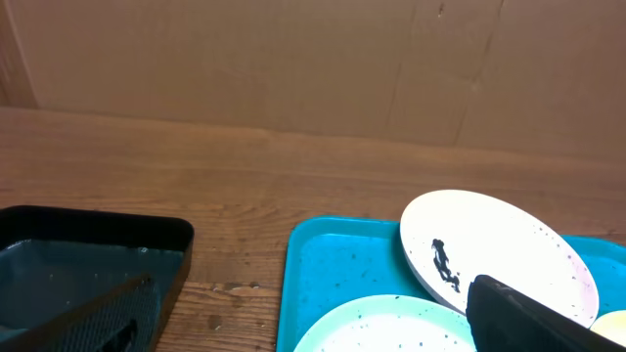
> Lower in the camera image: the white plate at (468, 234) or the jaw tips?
the jaw tips
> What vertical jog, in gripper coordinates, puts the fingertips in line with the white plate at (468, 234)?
down by 14.7 cm
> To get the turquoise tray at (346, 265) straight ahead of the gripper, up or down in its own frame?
down
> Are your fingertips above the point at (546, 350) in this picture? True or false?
true
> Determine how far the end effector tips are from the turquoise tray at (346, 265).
23.8 cm
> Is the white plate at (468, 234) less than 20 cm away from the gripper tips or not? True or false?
false
